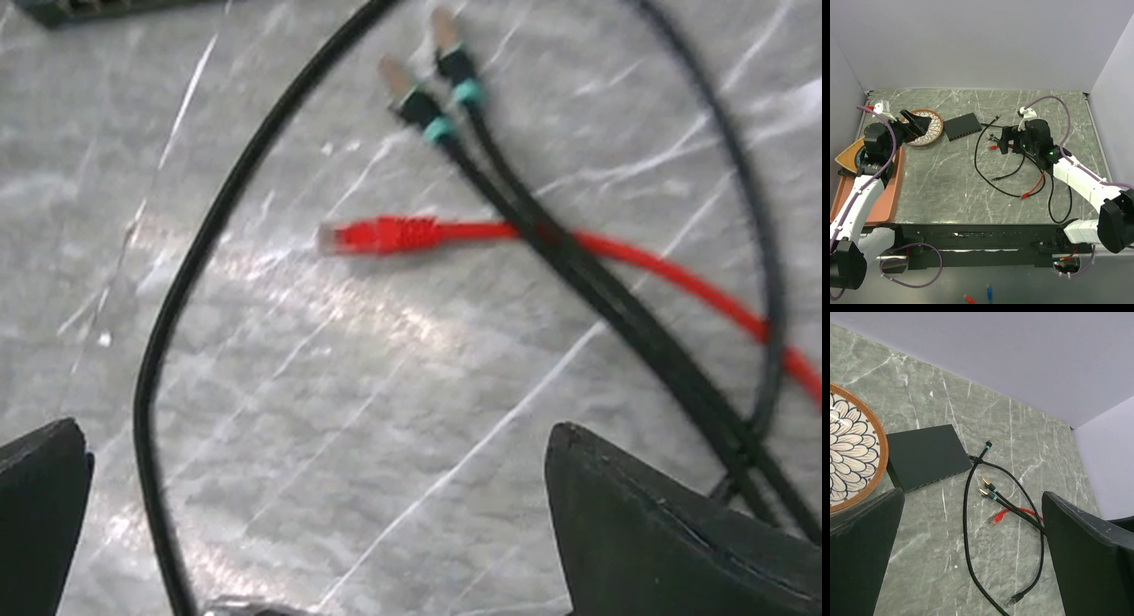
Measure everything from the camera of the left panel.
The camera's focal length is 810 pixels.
How far from the camera would you say the red plug near column 379, row 236 is?
11.7 inches

What is the depth value of the spot at pixel column 452, row 89?
12.6 inches

Estimate the depth separation of the spot at pixel column 38, row 56 relative to the spot at pixel column 379, row 280.
2.0 inches

Straight-line distance, the red plug near column 379, row 236 to the spot at pixel column 107, row 326?
4.9 inches

The spot at pixel column 23, row 405 and the spot at pixel column 452, row 89: distance?
8.7 inches

Report the depth value at the spot at pixel column 93, row 227.
13.4 inches

Range to the spot at pixel column 23, row 405?
13.0 inches

